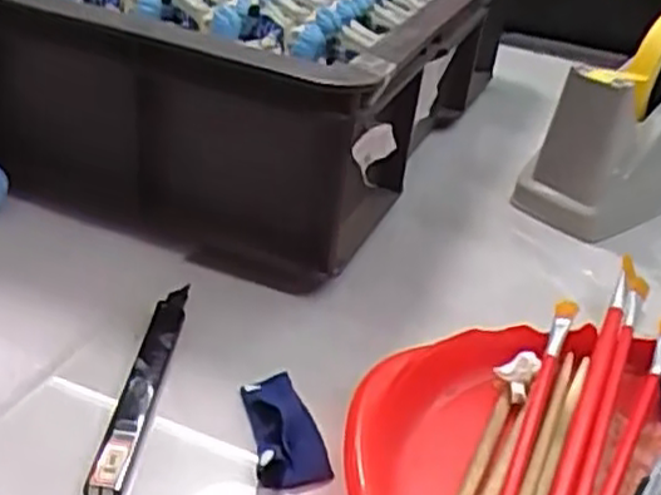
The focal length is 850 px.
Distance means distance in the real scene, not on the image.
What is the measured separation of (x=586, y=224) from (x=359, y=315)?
0.184 metres

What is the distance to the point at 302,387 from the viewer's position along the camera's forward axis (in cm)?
40.0

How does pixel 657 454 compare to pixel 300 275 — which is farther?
pixel 300 275

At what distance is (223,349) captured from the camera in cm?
41.6

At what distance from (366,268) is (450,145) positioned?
23.0 centimetres

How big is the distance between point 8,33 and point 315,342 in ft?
0.758

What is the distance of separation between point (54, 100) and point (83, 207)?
0.223 ft

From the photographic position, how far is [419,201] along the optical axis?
1.832 feet

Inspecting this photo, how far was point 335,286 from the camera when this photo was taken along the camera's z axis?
18.23 inches

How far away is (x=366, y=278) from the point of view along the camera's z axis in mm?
481

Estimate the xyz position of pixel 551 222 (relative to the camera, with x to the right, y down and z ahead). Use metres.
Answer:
(0.147, -0.017, 0.562)

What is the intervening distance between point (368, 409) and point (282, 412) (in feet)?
0.141

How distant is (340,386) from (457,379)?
5.5cm

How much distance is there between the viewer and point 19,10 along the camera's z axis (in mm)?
445

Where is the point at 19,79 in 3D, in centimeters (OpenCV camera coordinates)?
(-17.2, -9.3, 46.5)

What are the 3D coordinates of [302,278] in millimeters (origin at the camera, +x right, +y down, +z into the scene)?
(-15, 17, 459)

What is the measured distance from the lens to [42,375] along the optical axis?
38.2 centimetres

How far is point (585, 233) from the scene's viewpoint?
55.4 cm

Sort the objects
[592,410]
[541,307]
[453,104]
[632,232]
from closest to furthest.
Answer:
[592,410]
[541,307]
[632,232]
[453,104]

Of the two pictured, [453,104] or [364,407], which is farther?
[453,104]

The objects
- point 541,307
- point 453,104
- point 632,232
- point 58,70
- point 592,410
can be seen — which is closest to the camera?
point 592,410

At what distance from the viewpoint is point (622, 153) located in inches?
21.41

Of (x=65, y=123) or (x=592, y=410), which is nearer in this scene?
(x=592, y=410)
